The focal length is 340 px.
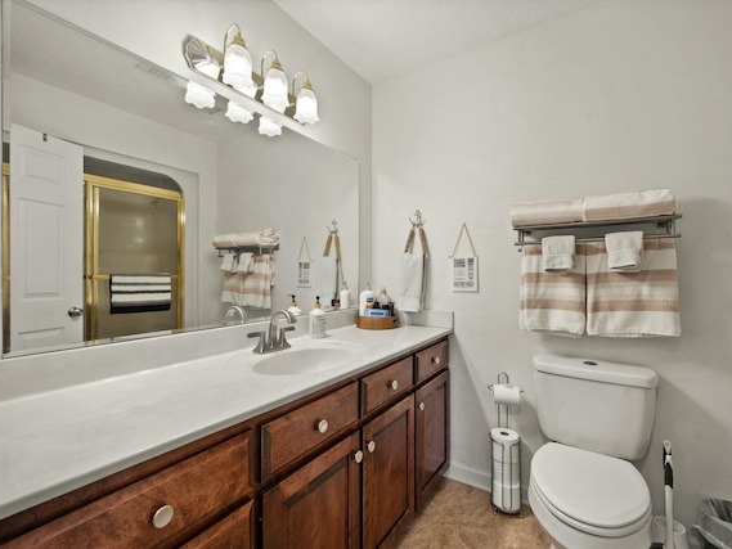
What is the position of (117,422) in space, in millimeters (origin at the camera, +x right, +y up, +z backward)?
(-544, -325, -756)

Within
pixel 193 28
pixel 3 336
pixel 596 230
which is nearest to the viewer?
pixel 3 336

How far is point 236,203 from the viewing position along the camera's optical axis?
1.48m

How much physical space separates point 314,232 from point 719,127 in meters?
1.88

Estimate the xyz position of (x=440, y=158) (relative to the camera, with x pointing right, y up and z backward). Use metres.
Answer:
(0.45, 0.70, -2.03)

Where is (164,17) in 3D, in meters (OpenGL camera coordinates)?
(-0.72, 0.92, -1.23)

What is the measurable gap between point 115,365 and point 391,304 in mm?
1390

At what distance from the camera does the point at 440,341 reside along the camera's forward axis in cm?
187

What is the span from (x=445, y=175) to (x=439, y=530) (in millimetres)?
1845

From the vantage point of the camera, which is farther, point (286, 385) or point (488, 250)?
point (488, 250)

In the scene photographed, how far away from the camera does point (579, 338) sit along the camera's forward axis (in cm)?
161

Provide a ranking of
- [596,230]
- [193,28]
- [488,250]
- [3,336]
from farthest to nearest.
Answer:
[488,250] > [596,230] > [193,28] > [3,336]

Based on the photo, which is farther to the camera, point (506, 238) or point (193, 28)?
point (506, 238)

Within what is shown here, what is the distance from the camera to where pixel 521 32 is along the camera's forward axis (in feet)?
5.88

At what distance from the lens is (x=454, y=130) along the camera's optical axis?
199 centimetres

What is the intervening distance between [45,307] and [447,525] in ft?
5.96

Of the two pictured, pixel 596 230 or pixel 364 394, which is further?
pixel 596 230

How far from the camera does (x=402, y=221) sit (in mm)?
2171

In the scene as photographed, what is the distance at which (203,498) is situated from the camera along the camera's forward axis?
2.41ft

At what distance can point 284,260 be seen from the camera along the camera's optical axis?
1.76m

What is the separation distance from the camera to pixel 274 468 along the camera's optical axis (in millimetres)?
893

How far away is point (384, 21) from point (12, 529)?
2.18m

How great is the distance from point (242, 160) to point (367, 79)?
1228 millimetres
